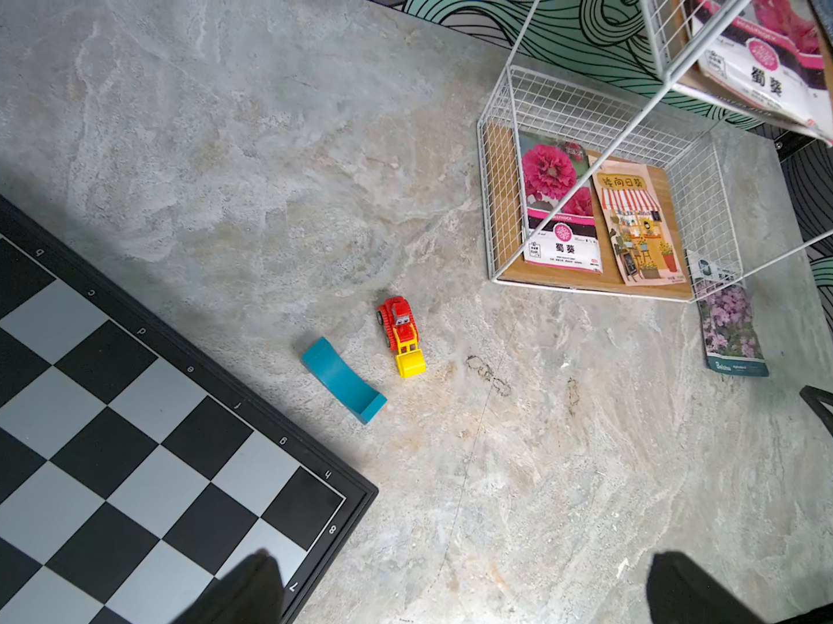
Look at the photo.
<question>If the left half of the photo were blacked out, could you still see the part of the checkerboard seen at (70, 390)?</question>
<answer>no</answer>
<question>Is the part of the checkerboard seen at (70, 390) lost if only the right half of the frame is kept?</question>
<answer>yes</answer>
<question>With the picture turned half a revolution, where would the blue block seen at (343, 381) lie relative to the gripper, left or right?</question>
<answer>right</answer>
